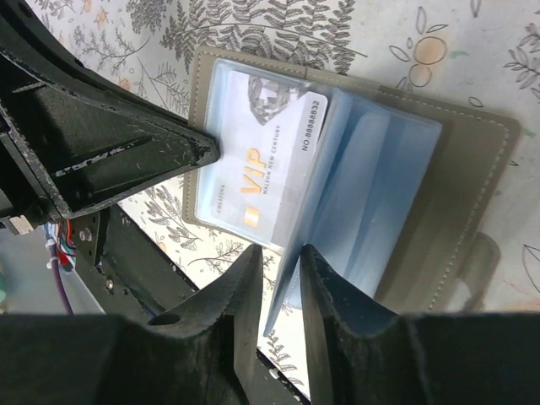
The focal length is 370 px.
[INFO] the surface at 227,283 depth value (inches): 3.9
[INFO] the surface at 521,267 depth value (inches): 5.3
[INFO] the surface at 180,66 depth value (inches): 9.9
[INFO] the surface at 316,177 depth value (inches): 6.4
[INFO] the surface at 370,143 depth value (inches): 5.9
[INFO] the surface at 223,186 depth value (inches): 8.0
